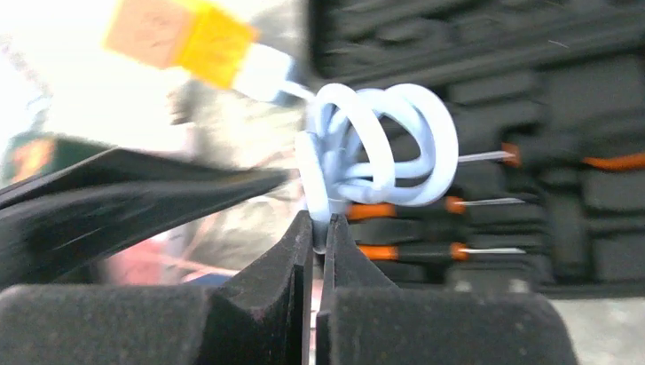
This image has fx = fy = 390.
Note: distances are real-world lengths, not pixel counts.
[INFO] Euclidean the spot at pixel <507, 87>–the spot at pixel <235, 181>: 18 cm
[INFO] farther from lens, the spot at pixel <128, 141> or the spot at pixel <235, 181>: The spot at pixel <128, 141>
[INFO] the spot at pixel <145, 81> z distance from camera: 46 cm
